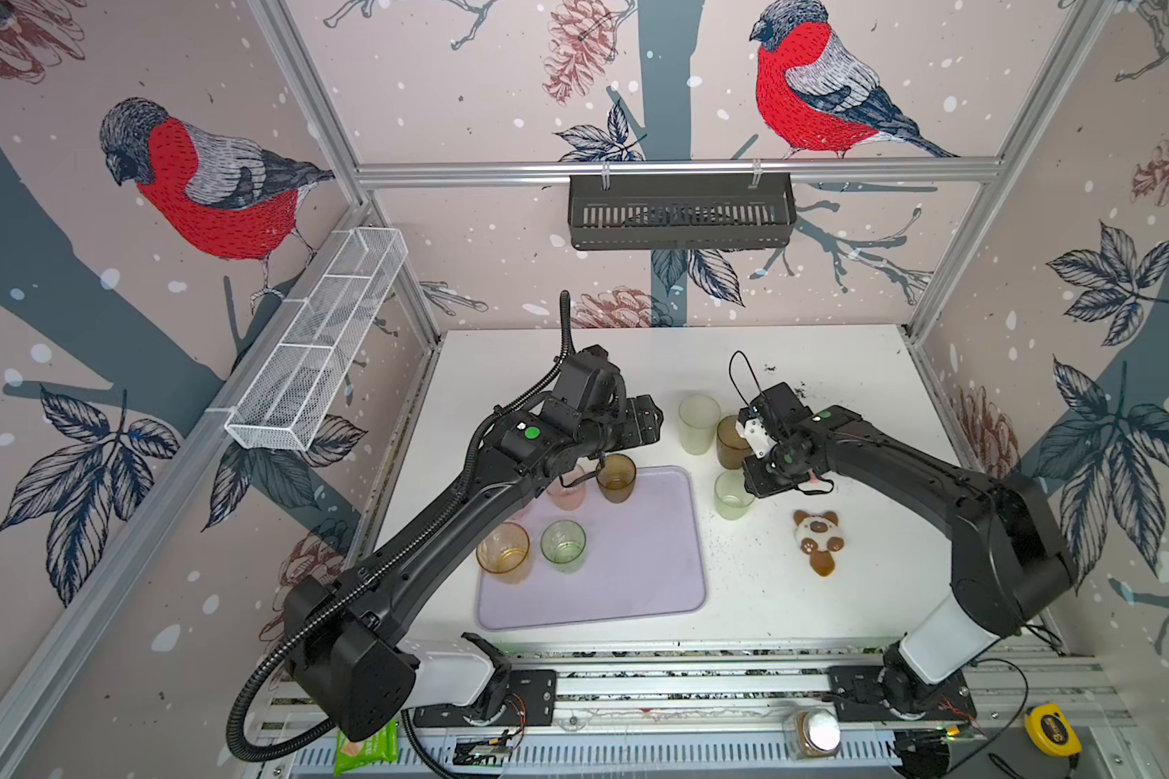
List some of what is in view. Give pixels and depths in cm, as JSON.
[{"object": "yellow glass", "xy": [503, 550], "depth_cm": 87.7}, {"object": "small green glass", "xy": [562, 541], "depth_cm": 88.5}, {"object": "brown white bear toy", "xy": [820, 535], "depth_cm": 87.6}, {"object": "white wire mesh shelf", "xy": [272, 419], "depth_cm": 69.4}, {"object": "lilac plastic tray", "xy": [644, 554], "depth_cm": 88.6}, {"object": "black hanging wire basket", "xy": [757, 212], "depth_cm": 95.2}]
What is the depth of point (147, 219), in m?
0.591
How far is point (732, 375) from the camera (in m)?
0.837
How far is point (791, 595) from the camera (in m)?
0.852
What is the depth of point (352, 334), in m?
0.798
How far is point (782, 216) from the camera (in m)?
0.945
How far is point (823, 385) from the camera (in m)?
1.120
